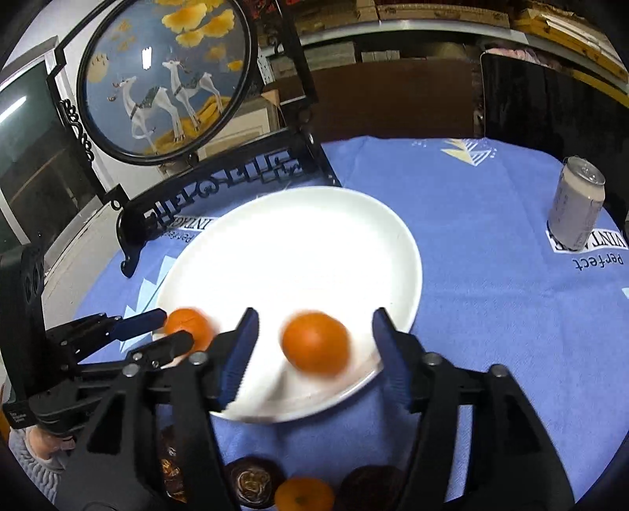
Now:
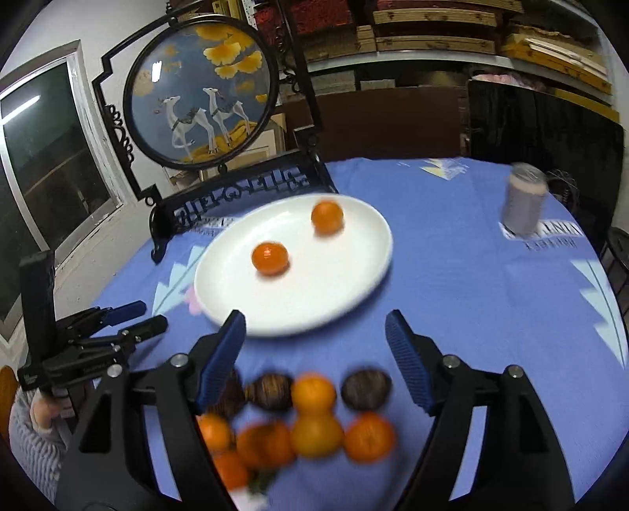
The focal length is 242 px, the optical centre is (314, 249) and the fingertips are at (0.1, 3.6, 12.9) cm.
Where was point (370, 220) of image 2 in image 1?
[380, 219]
